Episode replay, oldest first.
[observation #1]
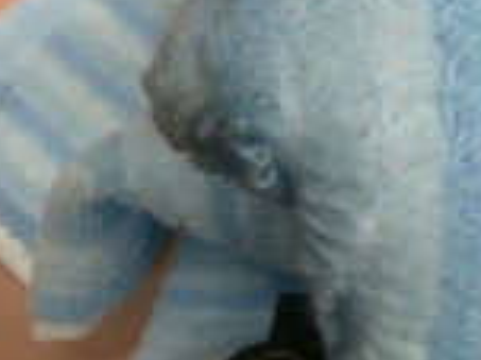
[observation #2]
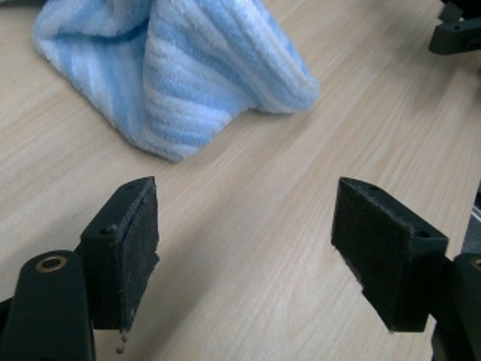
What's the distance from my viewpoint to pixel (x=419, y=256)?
The distance from the camera to pixel (x=419, y=256) is 2.8 inches.
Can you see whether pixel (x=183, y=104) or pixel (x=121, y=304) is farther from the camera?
Of the pair pixel (x=183, y=104) and pixel (x=121, y=304), the one farther out is pixel (x=183, y=104).
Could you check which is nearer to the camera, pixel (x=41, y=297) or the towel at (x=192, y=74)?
The nearer to the camera, of pixel (x=41, y=297) and the towel at (x=192, y=74), is pixel (x=41, y=297).
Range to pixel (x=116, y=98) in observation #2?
As far as I can tell, pixel (x=116, y=98) in observation #2 is 6.0 inches from the camera.
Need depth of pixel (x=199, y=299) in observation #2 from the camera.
Pixel (x=199, y=299) in observation #2 has a depth from the camera of 5.4 inches.
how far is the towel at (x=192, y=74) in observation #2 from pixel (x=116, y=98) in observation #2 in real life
The direct distance between pixel (x=116, y=98) in observation #2 and the towel at (x=192, y=74) in observation #2 works out to 1.6 inches.
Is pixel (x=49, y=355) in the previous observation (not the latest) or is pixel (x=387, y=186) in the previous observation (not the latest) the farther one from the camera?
Between pixel (x=387, y=186) in the previous observation (not the latest) and pixel (x=49, y=355) in the previous observation (not the latest), the one that lies farther from the camera is pixel (x=49, y=355) in the previous observation (not the latest).
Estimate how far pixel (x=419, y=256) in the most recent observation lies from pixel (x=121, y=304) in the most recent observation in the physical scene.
In the real scene, pixel (x=121, y=304) in the most recent observation and pixel (x=419, y=256) in the most recent observation are separated by 2.6 inches, point to point.
